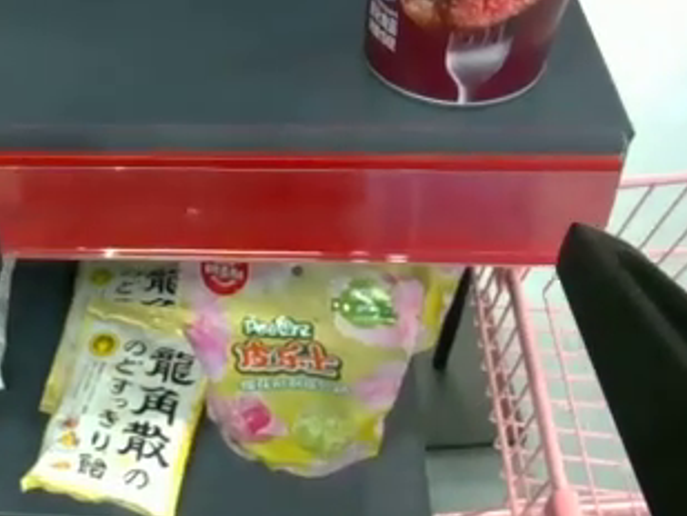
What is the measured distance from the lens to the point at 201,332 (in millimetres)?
520

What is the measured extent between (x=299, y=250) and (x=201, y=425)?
0.400 metres

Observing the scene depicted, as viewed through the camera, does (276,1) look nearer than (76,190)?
No

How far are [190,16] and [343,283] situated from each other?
24.2 centimetres

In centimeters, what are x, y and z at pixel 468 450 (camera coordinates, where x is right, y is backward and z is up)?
(18.5, -117.8, -30.0)

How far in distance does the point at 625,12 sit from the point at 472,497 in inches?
56.93

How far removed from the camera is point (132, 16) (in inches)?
11.53

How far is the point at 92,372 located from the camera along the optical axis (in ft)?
2.001

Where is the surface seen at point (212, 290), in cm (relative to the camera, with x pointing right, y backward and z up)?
(-9.4, -50.9, -2.3)

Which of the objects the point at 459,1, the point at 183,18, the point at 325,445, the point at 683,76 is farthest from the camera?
the point at 683,76

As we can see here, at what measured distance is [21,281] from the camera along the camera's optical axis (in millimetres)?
696

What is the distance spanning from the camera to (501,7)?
23.6 centimetres

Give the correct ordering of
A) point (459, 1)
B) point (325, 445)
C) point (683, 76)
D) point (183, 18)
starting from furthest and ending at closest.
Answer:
point (683, 76)
point (325, 445)
point (183, 18)
point (459, 1)

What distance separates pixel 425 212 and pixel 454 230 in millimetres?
12

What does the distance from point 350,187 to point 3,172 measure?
121 millimetres

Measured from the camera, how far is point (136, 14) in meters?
0.294

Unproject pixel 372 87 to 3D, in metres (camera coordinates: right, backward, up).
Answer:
(0.009, -0.268, 0.061)

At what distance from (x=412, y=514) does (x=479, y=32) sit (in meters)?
0.449

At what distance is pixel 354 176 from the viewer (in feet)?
0.831

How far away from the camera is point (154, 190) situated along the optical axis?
24.9 cm

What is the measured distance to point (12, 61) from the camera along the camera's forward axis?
0.270 meters

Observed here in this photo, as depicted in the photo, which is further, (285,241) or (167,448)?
(167,448)

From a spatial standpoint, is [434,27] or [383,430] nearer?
[434,27]
